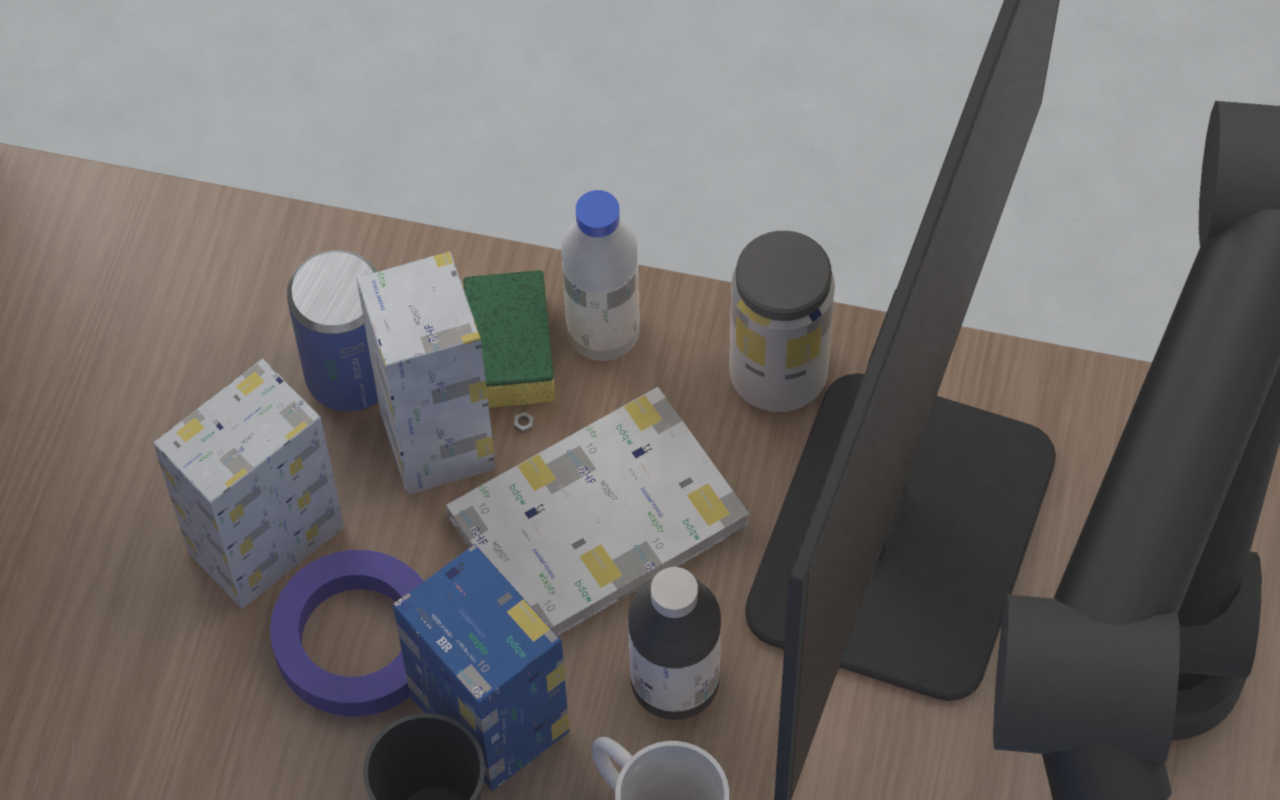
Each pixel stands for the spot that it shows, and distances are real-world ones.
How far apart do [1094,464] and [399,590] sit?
0.496m

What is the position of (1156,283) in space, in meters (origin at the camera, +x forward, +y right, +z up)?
(3.171, 0.513, 0.116)

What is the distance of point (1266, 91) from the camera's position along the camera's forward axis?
3276 millimetres

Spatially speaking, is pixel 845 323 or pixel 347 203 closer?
pixel 845 323

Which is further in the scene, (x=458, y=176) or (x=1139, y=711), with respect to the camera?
(x=458, y=176)

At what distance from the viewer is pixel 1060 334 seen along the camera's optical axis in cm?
314.5

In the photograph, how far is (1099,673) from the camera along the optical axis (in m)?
1.657

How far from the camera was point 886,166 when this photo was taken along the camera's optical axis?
3.239 metres

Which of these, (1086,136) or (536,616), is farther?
(1086,136)

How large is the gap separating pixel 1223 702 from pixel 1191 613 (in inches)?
4.60

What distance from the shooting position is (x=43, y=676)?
86.00 inches

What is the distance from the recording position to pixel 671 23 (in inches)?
130.93

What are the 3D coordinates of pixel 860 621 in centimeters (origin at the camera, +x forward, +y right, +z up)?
(218.5, 15.1, -15.2)

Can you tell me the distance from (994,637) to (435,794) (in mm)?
394

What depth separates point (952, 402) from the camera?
226.4cm

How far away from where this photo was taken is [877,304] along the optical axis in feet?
10.378

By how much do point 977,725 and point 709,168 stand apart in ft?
3.886
